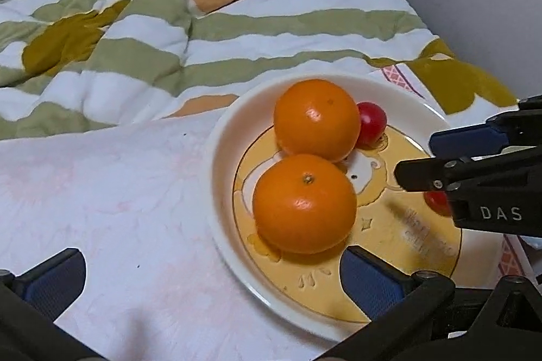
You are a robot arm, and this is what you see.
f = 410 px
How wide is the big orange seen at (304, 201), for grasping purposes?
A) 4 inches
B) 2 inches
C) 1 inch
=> B
